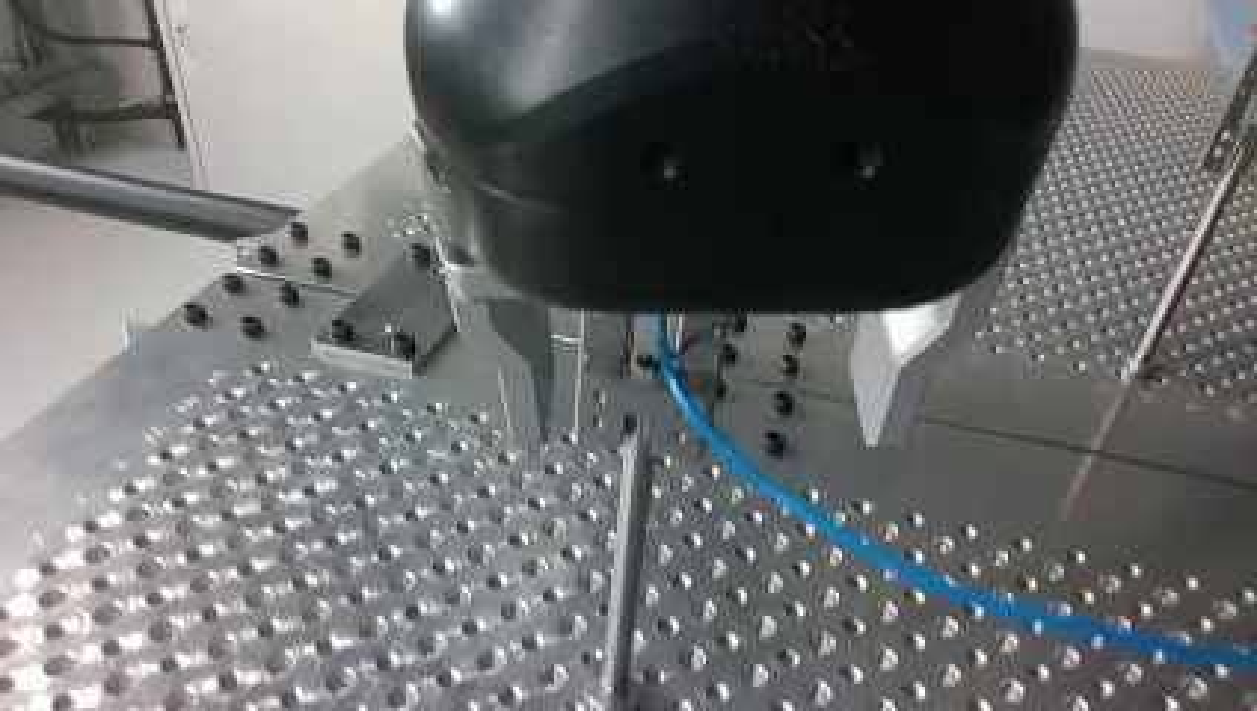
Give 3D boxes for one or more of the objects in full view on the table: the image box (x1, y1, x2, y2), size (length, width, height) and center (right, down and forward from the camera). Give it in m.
- metal rod: [602, 418, 655, 699], [0.008, 0.005, 0.104], [-0.001, 0.063, 0.242] m

